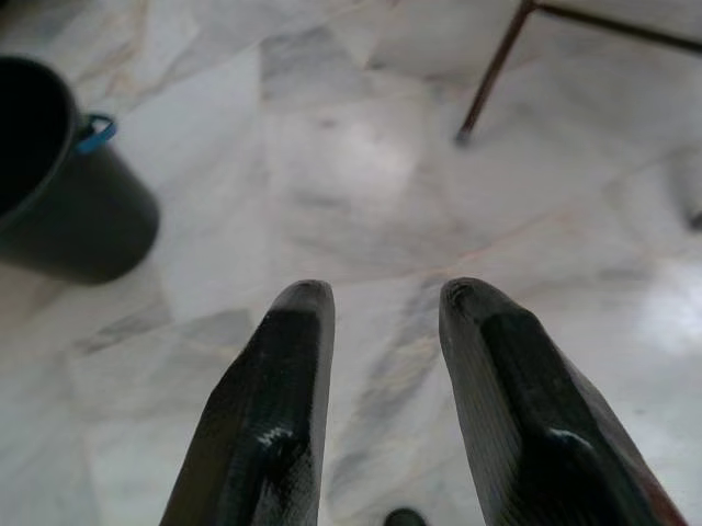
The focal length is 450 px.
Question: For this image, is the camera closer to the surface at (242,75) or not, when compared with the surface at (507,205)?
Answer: Nope.

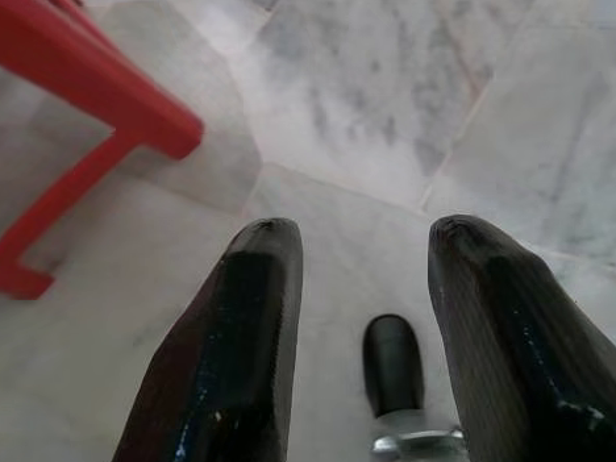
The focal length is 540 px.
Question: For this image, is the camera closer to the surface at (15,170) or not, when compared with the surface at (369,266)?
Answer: Nope.

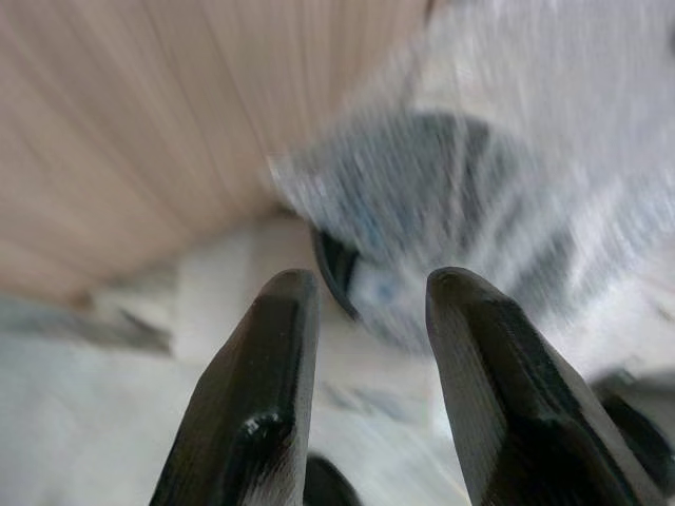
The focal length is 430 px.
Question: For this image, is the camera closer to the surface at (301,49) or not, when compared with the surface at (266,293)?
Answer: Nope.

